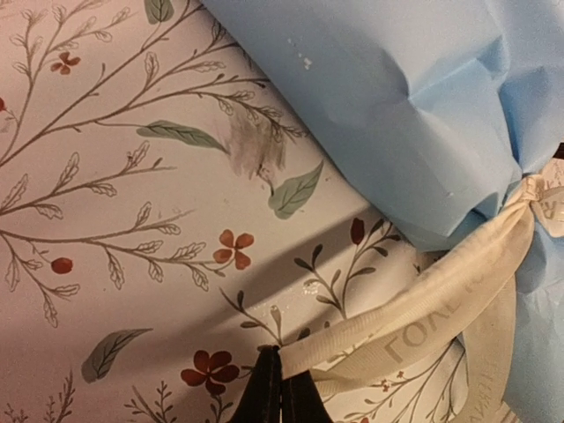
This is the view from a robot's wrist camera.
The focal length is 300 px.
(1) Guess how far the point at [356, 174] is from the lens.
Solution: 4.6in
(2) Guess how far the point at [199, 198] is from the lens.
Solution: 4.1in
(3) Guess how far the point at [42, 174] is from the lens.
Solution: 3.3in
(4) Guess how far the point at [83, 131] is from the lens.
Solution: 3.6in
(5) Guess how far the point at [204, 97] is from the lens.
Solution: 4.4in
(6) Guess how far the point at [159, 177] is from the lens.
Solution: 4.0in
